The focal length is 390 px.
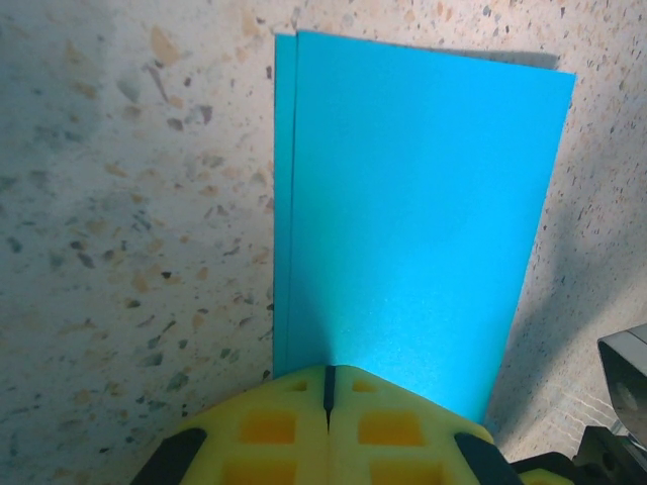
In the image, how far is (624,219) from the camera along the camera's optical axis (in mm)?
216

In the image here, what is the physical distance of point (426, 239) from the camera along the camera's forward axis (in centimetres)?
10.0

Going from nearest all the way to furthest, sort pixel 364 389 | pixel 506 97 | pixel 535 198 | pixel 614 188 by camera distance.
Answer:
pixel 364 389, pixel 506 97, pixel 535 198, pixel 614 188

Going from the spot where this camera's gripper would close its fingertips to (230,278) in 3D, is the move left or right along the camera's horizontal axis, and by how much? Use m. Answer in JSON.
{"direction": "left", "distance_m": 0.017}

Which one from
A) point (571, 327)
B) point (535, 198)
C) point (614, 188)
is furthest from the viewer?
point (571, 327)

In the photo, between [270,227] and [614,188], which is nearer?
[270,227]

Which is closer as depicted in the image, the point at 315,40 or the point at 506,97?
the point at 315,40

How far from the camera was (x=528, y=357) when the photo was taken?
7.37 inches

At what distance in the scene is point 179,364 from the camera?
0.222 ft

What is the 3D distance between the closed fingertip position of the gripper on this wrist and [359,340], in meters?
0.013

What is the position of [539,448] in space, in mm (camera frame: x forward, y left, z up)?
(268, -149, -142)

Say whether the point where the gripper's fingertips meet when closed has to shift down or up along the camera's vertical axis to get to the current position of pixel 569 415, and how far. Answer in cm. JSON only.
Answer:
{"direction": "down", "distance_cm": 9.9}

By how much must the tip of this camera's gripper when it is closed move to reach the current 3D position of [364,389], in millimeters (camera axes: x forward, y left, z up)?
(-15, -7, 5)

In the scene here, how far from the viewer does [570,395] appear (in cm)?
27.8

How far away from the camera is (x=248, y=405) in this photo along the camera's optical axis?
0.071m

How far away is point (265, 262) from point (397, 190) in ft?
0.112

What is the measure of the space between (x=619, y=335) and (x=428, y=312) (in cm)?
8.4

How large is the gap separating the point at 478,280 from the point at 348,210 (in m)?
0.067

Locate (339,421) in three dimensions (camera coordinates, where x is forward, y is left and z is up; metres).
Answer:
(0.066, -0.003, -0.030)

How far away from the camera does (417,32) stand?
7.7 cm

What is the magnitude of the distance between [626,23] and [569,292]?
119 millimetres

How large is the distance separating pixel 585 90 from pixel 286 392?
0.139m

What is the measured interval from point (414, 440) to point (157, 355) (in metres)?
0.046

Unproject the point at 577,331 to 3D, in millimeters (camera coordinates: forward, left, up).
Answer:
(232, -151, -54)

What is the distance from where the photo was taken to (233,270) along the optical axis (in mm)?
68

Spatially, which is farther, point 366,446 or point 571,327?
point 571,327

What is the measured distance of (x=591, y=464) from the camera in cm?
16.3
